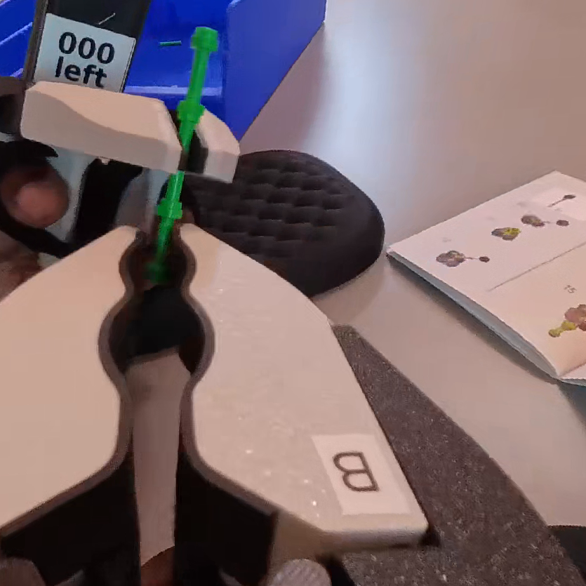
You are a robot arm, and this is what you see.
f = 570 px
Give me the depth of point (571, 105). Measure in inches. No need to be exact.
17
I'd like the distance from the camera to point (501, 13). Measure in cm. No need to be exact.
55
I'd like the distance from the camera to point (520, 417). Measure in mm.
245
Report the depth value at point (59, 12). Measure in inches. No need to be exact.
8
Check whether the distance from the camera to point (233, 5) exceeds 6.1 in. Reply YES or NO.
YES
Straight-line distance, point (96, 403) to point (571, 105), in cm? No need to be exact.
43
